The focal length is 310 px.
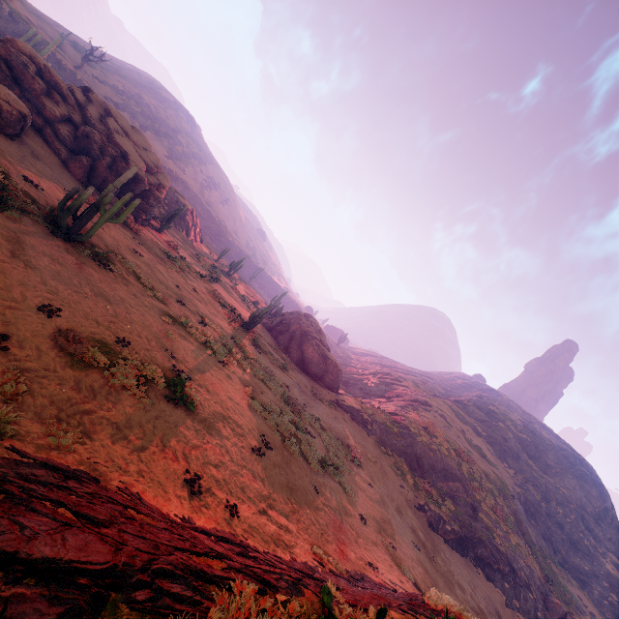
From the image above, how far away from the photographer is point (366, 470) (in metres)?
21.8

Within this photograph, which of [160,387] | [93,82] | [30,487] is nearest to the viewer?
[30,487]

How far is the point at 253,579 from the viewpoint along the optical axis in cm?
342

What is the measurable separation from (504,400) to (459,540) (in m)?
56.6

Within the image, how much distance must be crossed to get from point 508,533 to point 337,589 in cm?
3259

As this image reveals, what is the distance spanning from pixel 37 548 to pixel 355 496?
53.1 feet

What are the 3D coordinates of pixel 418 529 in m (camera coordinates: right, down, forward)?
(7.31, 14.79, 20.80)

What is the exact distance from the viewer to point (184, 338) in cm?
1400

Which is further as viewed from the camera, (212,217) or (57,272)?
(212,217)

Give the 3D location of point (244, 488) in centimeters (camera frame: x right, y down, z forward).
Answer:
(-188, 516, 891)

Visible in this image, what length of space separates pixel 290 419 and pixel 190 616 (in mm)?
15110

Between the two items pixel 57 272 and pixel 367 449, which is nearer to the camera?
pixel 57 272

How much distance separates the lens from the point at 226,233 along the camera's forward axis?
7038cm

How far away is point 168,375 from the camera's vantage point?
10.4 metres

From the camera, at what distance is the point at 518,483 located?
146 ft

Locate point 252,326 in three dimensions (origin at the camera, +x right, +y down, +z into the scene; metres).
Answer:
(-4.74, 1.42, 25.95)

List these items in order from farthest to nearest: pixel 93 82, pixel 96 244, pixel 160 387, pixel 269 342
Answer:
pixel 93 82 > pixel 269 342 > pixel 96 244 > pixel 160 387

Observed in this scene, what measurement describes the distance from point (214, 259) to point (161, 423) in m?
42.6

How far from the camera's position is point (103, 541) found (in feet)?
10.4

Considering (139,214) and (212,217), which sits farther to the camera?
(212,217)

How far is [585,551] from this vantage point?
135ft

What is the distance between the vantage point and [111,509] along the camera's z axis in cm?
400

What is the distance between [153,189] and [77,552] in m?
26.8
